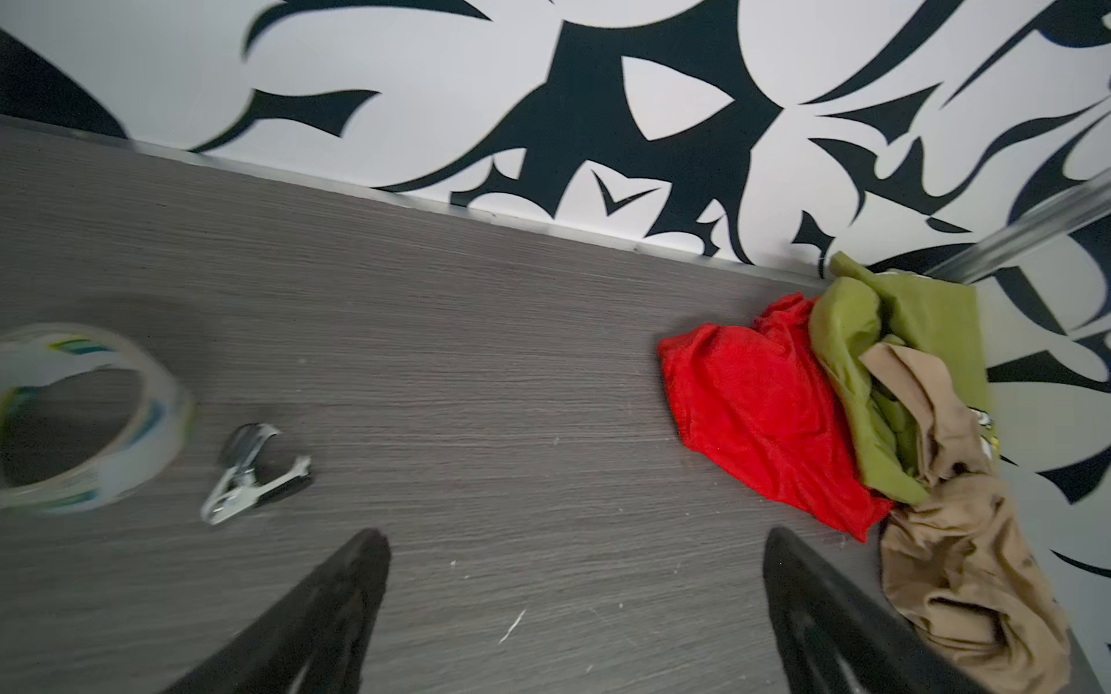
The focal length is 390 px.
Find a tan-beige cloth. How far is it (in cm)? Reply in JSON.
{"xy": [966, 584], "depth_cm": 35.0}
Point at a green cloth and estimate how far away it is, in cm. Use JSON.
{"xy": [881, 302], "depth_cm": 44.6}
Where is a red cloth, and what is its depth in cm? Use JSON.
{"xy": [758, 413], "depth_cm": 39.3}
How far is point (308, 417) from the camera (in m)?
0.275
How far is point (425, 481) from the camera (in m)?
0.284
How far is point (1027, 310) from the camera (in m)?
0.563
